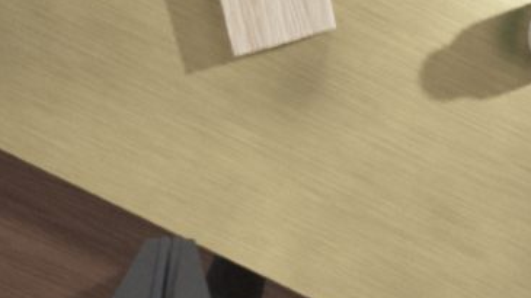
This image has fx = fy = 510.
- The spot at (522,297) sideways from the fingers: how far? Measure in cm. Reply in plain English.
- With respect to the gripper tips, the lateral displacement of the spot at (522,297) is 21.0 centimetres to the right.
- Give me the range from the camera to the spot at (268,15). Measure in cm. Reply in plain English.
- The spot at (268,15) has a depth from the camera of 26.8 centimetres.
- 30 centimetres forward along the gripper axis — would that still leave it short of the spot at (522,297)?
- no
- what sideways move puts the gripper in line with the spot at (268,15)? Measure in cm. Reply in plain English.
- Lining my fingers up with the spot at (268,15) takes a sideways move of 3.4 centimetres to the right.
